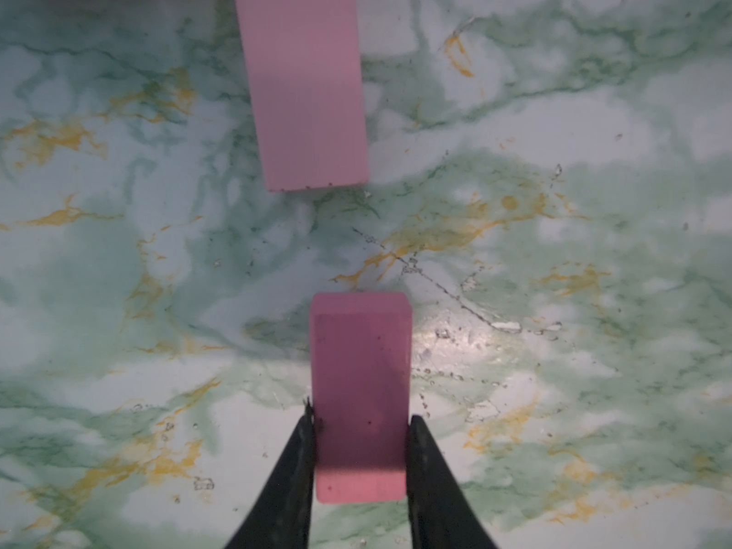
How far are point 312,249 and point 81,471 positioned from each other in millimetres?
135

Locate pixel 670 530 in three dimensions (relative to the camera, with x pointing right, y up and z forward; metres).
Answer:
(0.140, -0.111, 0.152)

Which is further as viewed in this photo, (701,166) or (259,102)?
(701,166)

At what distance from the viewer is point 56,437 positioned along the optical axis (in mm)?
123

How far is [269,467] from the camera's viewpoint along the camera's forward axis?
0.436ft

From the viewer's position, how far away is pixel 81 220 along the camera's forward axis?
3.86 inches

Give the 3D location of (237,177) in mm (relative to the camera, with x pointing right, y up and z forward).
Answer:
(-42, 30, 96)

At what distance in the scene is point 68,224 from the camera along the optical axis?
0.098 meters

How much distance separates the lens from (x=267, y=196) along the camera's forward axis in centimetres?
9.9

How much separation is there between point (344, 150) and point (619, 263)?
104 millimetres

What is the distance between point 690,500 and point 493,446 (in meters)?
0.098

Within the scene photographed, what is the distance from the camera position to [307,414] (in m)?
0.093

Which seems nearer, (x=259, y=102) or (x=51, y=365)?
(x=259, y=102)

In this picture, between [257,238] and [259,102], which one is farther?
[257,238]

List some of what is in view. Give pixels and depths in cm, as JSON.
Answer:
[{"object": "laid pink stem block", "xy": [305, 96], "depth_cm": 7.7}, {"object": "small flat pink rectangular block", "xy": [361, 362], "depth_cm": 8.4}]

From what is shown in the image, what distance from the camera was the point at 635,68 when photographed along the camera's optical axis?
9.4 centimetres

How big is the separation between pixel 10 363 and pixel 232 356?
8.4 cm

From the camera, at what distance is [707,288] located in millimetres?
118
